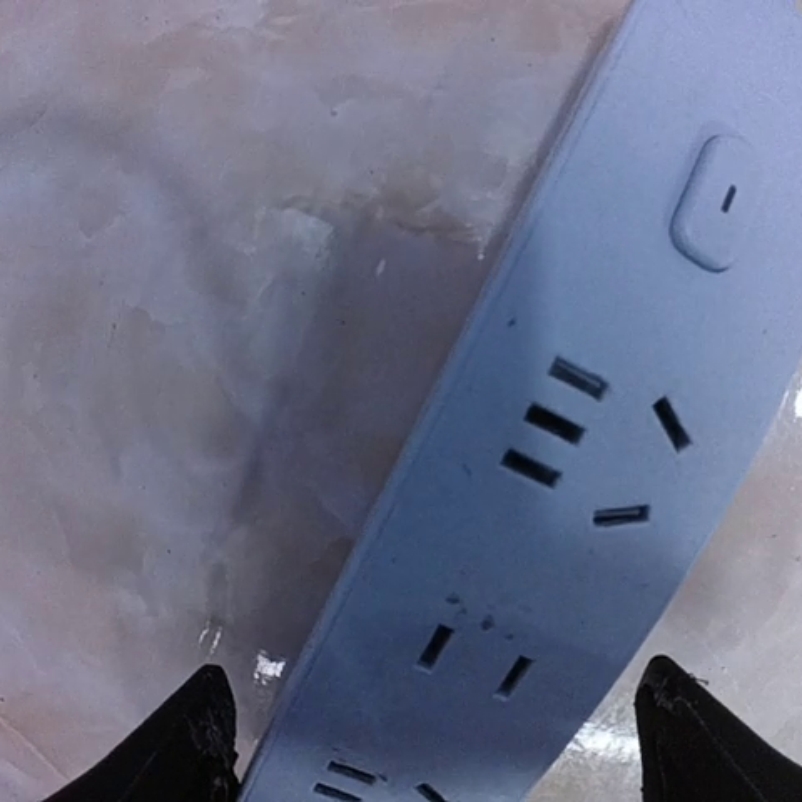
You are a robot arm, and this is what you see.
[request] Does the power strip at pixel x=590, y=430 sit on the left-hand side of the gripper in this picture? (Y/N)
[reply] N.
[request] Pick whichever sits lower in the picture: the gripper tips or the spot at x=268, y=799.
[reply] The spot at x=268, y=799.
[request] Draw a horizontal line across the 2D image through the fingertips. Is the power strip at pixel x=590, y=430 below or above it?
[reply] Above.
